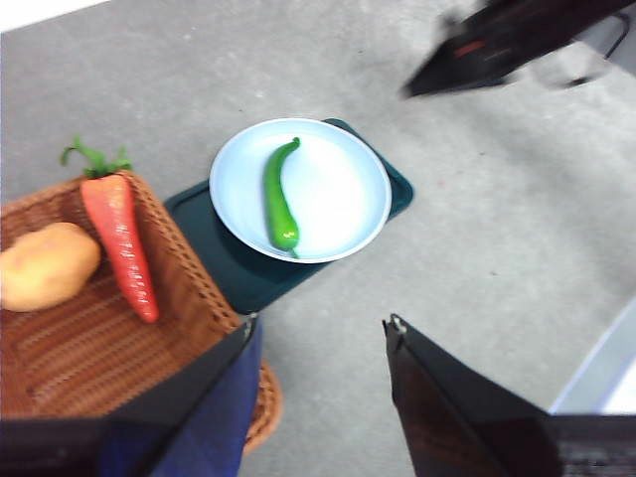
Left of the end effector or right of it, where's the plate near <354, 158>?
right
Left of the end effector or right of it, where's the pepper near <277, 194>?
left
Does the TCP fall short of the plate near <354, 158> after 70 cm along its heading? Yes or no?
No.
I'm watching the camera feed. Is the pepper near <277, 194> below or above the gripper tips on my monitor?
Above.
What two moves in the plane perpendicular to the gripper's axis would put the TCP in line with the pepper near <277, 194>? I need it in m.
0.052 to the left; 0.055 down
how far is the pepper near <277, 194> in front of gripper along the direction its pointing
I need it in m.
0.366
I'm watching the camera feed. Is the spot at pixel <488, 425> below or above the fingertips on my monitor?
Below.
